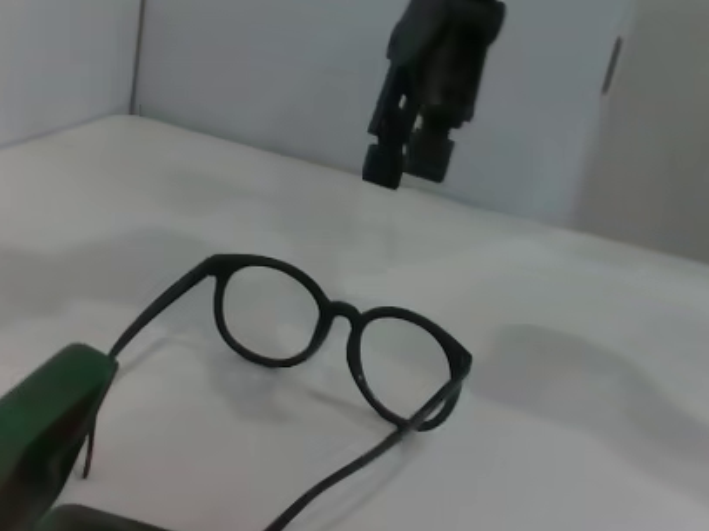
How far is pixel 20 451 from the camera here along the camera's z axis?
11.16 inches

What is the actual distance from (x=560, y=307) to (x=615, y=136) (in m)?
1.297

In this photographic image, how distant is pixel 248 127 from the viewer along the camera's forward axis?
0.932 meters

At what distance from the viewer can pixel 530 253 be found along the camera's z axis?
0.793 metres

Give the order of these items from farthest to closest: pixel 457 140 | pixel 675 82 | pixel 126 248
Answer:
pixel 675 82 > pixel 457 140 > pixel 126 248

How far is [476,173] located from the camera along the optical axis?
889 millimetres

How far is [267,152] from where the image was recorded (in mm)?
928

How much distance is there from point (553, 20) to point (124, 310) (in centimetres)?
44.3

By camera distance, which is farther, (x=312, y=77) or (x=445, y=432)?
(x=312, y=77)

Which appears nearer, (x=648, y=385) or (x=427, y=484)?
(x=427, y=484)

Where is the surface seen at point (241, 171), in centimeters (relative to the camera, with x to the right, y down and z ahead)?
(-9.1, -7.5, 85.2)

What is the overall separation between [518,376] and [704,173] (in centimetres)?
147.4

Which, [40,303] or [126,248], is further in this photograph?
[126,248]

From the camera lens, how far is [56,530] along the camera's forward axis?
361mm

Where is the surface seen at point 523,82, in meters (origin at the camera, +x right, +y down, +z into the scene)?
(0.135, -0.146, 0.857)

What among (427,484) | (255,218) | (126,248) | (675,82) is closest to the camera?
(427,484)

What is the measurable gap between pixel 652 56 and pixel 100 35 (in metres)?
1.237

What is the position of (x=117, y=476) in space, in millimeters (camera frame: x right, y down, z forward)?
(-94, 84, 418)

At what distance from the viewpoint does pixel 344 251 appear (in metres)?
0.719

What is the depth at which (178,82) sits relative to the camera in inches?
36.92

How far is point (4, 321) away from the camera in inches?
20.69

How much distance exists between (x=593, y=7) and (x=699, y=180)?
3.924 feet

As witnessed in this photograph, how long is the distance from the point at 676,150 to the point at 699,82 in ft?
0.407
